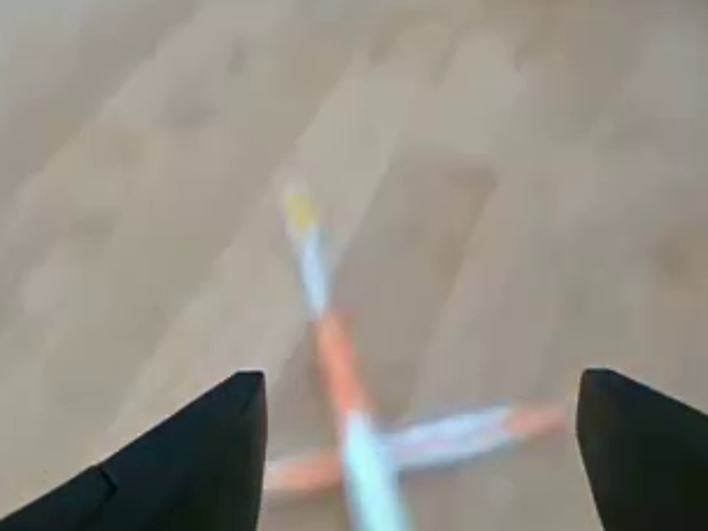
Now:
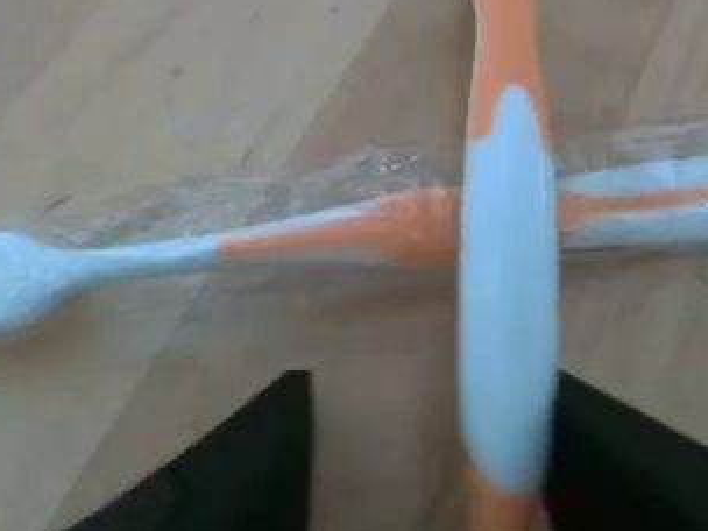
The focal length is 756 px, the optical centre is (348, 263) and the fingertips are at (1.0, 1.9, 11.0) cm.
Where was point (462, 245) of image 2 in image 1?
[346, 478]
